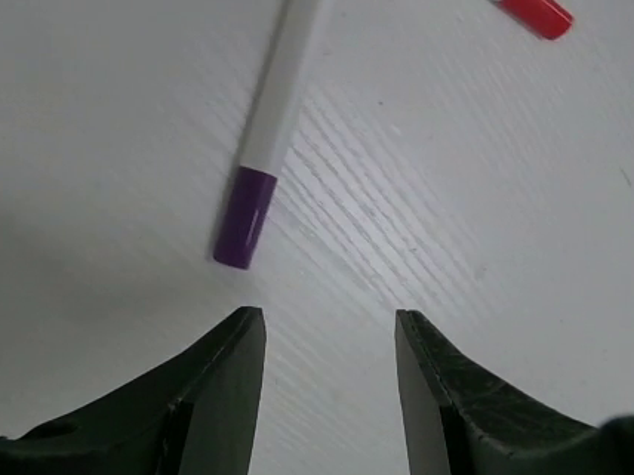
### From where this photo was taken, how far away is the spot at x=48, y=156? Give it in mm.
That's 160 mm.

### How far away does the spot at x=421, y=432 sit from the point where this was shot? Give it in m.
I'd say 0.103 m.

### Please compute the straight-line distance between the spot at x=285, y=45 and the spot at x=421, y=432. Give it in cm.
My estimate is 12.6 cm.

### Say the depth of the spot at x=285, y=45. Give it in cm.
I'd estimate 18.1 cm.

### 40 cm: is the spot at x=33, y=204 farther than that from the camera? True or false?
False

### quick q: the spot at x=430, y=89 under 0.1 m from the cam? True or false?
False

